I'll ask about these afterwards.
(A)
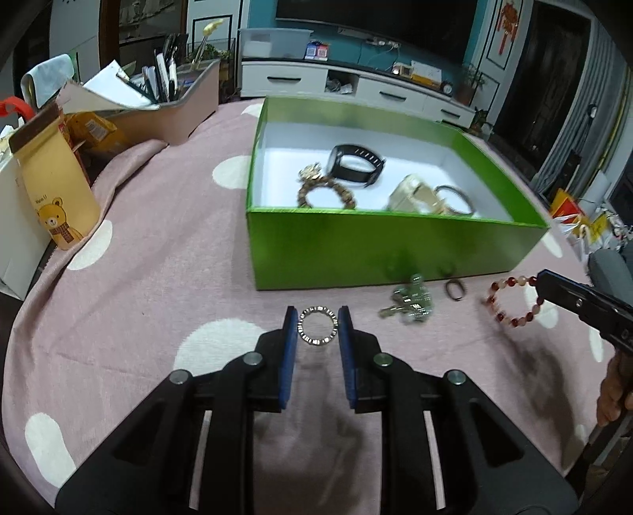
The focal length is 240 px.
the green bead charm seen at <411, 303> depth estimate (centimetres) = 16
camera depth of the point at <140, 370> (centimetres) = 11
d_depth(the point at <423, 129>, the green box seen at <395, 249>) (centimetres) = 14
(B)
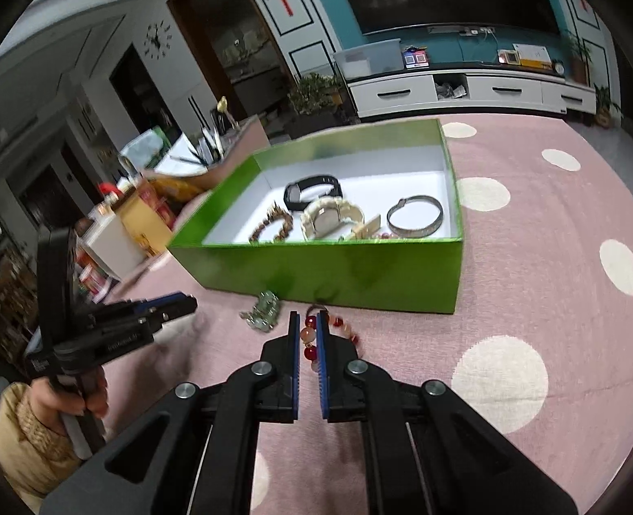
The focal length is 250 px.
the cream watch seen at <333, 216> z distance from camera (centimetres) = 26
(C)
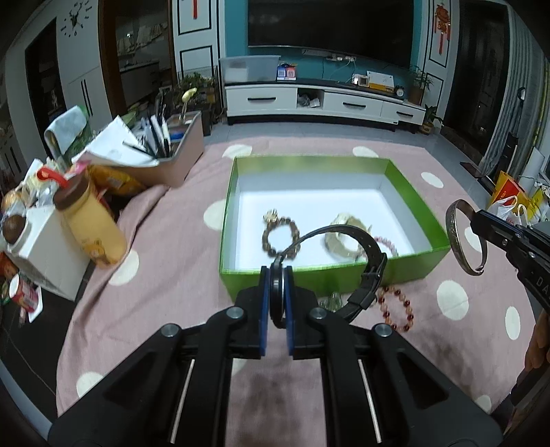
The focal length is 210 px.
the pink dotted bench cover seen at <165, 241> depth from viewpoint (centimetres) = 29
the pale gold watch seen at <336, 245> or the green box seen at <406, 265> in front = green box
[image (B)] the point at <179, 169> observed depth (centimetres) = 42
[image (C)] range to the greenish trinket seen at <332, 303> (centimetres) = 22
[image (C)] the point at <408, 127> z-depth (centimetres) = 188
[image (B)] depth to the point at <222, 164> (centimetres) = 45
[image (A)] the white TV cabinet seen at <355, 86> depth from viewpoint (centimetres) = 150
